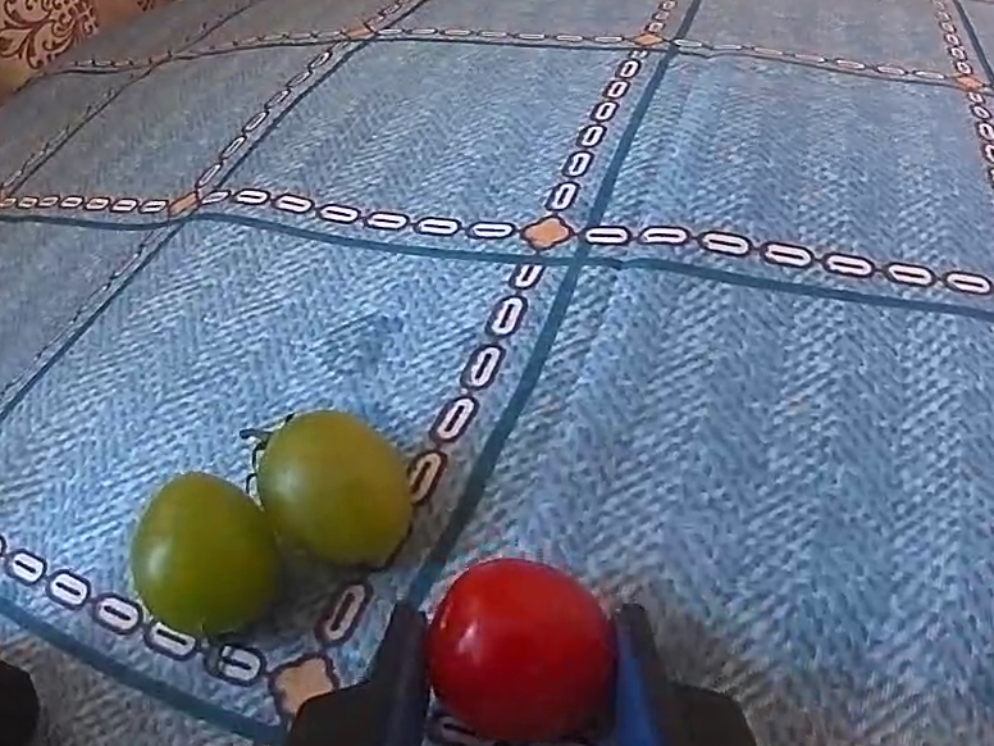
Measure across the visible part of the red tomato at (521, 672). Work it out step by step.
Actual size: about 2.8 cm
Edges: (521, 559), (521, 741)
Apparent size = 741 - 559 = 182 px
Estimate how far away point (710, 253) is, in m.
0.191
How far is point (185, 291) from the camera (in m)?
0.208
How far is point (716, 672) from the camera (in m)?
0.125
